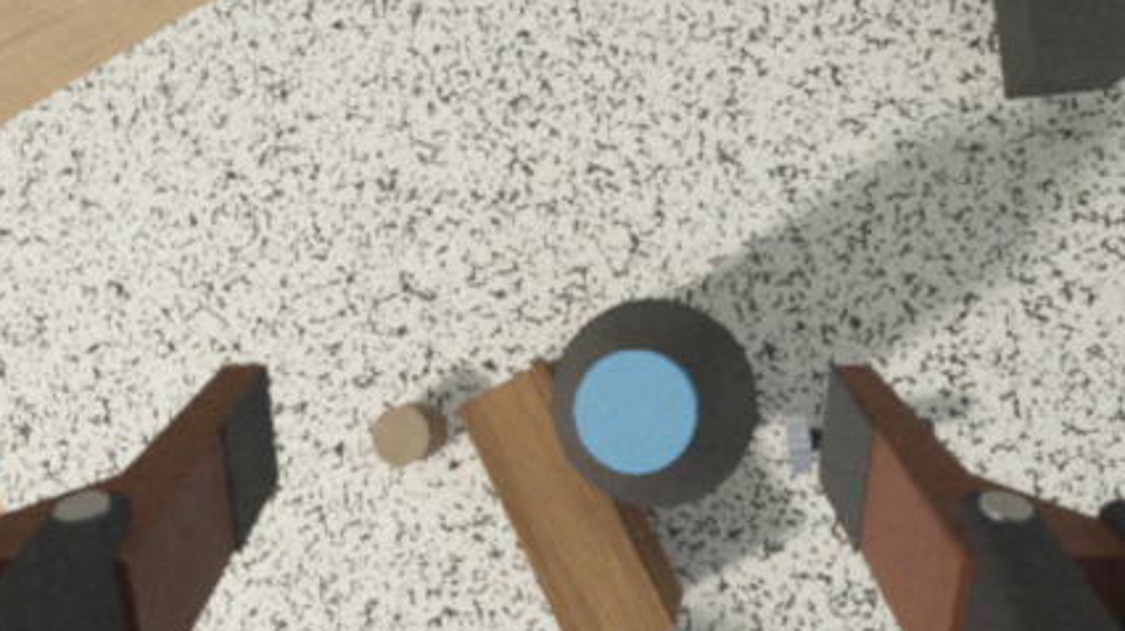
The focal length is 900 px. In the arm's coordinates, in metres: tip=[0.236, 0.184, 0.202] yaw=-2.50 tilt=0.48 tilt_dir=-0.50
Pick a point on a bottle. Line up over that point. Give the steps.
Bottle: pixel (653, 402)
Where the gripper would land: (639, 389)
Error right in the picture ≈ 0.003 m
Error up in the picture ≈ -0.002 m
Picture right, in the arm's axes = (cos(yaw), sin(yaw)) = (cos(-2.50), sin(-2.50)) = (-0.801, -0.598)
Picture up, in the arm's axes = (-sin(yaw), cos(yaw)) = (0.598, -0.801)
Move = error right × picture right + error up × picture up = 0.003 × (-0.801, -0.598) + (-0.002) × (0.598, -0.801) = (-0.004, 0.000) m
Target = tip + move = (0.236, 0.184) + (-0.004, 0.000) = (0.232, 0.184) m
Length of the move = √((-0.004)² + 0.000²) = 0.004 m
Lined up before the move (within 0.02 m)? 0.004 < 0.02, so yes
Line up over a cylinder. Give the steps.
Cylinder: pixel (408, 434)
Where the gripper would land: (639, 389)
Error right in the picture ≈ -0.107 m
Error up in the picture ≈ -0.024 m
Picture right, in the arm's axes = (cos(yaw), sin(yaw)) = (cos(-2.50), sin(-2.50)) = (-0.801, -0.598)
Picture up, in the arm's axes = (-sin(yaw), cos(yaw)) = (0.598, -0.801)
Move = error right × picture right + error up × picture up = -0.107 × (-0.801, -0.598) + (-0.024) × (0.598, -0.801) = (0.071, 0.083) m
Target = tip + move = (0.236, 0.184) + (0.071, 0.083) = (0.307, 0.267) m
Length of the move = √(0.071² + 0.083²) = 0.109 m
Lined up before the move (within 0.02 m)? 0.109 ≥ 0.02, so no
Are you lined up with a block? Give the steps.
Block: pixel (571, 526)
Where the gripper would land: (639, 389)
Error right in the picture ≈ -0.035 m
Error up in the picture ≈ -0.052 m
Picture right, in the arm's axes = (cos(yaw), sin(yaw)) = (cos(-2.50), sin(-2.50)) = (-0.801, -0.598)
Picture up, in the arm's axes = (-sin(yaw), cos(yaw)) = (0.598, -0.801)
Move = error right × picture right + error up × picture up = -0.035 × (-0.801, -0.598) + (-0.052) × (0.598, -0.801) = (-0.003, 0.063) m
Target = tip + move = (0.236, 0.184) + (-0.003, 0.063) = (0.233, 0.247) m
Length of the move = √((-0.003)² + 0.063²) = 0.063 m
Lined up (within 0.02 m)? 0.063 ≥ 0.02, so no
